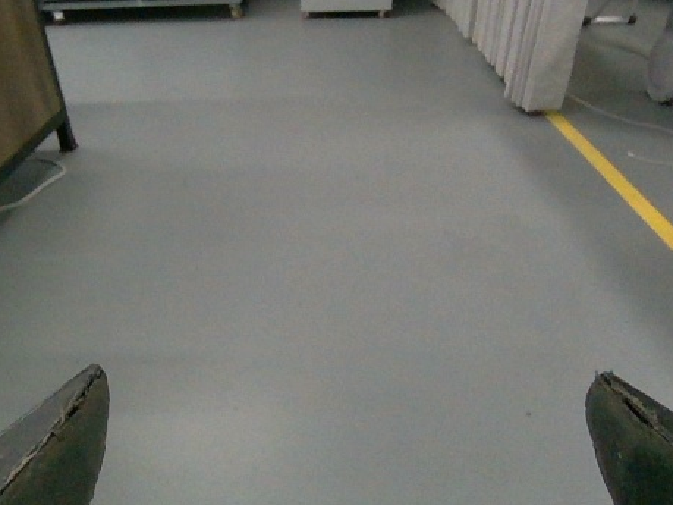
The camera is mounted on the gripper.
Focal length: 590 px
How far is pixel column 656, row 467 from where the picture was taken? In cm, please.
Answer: 8.5 centimeters.
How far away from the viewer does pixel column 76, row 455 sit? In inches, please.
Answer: 3.3 inches.
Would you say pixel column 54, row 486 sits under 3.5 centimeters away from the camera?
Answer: No.
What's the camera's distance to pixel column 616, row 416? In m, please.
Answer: 0.094 meters.
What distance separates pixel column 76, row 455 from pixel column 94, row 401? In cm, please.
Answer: 0.9 centimeters.
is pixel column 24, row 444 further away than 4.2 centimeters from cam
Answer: Yes.
